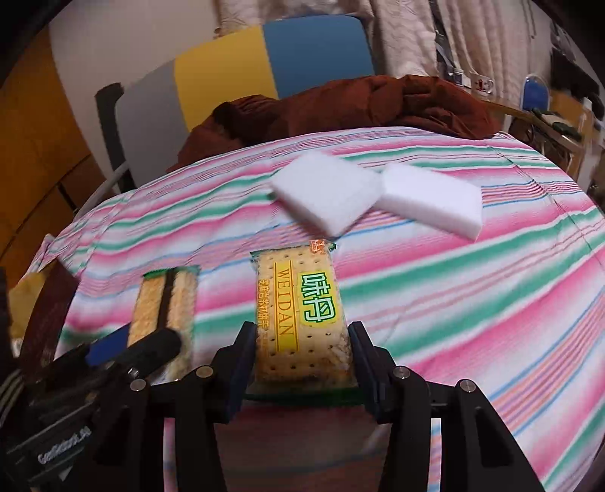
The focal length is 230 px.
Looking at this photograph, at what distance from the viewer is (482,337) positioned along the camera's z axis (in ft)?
0.334

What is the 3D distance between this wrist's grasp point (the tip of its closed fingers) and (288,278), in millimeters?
31

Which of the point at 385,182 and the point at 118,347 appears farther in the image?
the point at 385,182

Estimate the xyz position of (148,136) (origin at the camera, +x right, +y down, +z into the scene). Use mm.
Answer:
(-651, -550, 717)

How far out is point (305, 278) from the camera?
134mm

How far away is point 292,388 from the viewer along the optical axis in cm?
9.6

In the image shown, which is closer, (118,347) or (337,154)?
(118,347)

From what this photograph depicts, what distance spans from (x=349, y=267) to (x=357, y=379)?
8.1cm

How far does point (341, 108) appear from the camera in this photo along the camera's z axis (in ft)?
1.084

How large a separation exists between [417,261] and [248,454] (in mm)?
158

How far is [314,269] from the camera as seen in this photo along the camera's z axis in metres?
0.138

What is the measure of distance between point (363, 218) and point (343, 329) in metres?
0.106

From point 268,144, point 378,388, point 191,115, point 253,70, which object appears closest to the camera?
point 378,388

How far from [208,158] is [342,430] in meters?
0.420

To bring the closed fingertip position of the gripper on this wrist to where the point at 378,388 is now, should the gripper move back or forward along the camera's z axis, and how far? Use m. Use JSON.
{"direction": "back", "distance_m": 0.061}

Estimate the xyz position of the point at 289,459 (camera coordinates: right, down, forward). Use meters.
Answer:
(-0.006, 0.094, 0.084)

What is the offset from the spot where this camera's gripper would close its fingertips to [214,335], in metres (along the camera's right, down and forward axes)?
(-0.058, 0.008, 0.010)

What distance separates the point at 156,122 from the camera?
2.244 feet

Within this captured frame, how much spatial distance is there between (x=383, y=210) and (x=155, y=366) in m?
0.200

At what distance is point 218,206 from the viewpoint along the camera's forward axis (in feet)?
0.775

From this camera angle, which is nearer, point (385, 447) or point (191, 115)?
point (385, 447)

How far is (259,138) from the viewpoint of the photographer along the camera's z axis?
1.599ft

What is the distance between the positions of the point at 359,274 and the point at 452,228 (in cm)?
8.9

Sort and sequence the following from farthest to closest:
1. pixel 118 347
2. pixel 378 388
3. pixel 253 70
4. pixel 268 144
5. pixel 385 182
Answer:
pixel 253 70 → pixel 268 144 → pixel 385 182 → pixel 118 347 → pixel 378 388

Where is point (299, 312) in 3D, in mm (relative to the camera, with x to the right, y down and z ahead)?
(-1, 24, 119)

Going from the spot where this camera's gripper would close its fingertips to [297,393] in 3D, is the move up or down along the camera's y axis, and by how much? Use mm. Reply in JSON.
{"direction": "down", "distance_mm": 21}

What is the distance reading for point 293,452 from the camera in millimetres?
87
